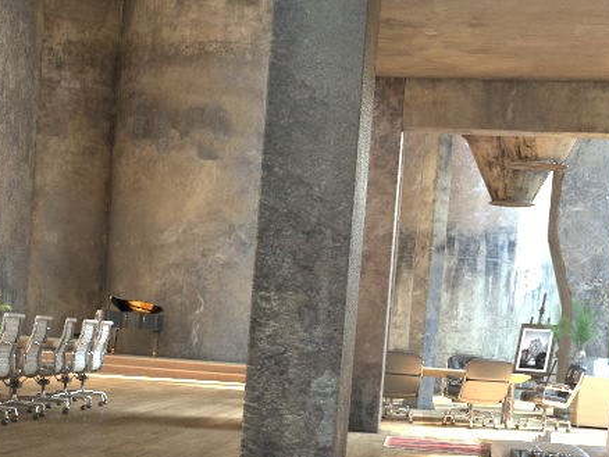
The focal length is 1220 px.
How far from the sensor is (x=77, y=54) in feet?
94.2

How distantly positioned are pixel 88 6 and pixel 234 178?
5.55m

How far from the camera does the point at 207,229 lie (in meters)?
27.4

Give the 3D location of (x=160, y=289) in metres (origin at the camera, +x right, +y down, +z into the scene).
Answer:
(-3.23, 1.36, 27.40)

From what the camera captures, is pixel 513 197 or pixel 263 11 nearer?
pixel 513 197

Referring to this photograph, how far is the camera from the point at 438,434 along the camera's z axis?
551 inches

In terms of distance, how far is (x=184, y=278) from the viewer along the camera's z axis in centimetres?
2728

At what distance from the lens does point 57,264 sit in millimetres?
28208

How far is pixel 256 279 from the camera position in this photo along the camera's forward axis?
5845mm

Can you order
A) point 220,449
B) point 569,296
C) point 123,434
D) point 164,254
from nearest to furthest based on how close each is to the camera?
point 220,449 → point 123,434 → point 569,296 → point 164,254

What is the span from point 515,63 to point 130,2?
58.7 feet

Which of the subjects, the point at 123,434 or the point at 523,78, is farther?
the point at 523,78

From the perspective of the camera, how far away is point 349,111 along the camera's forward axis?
232 inches

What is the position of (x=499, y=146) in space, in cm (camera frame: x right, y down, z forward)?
(337, -138, 2231)

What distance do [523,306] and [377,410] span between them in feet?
46.8

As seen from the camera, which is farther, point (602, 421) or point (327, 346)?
point (602, 421)

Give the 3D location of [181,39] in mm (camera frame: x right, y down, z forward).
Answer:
(-2774, -4180, 27880)

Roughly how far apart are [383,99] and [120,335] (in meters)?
15.6

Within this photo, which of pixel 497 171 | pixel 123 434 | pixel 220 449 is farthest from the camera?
pixel 497 171

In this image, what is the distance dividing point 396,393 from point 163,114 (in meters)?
13.8

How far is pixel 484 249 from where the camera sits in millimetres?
26823

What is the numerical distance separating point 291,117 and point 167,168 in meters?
22.0

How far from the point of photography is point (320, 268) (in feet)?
19.1
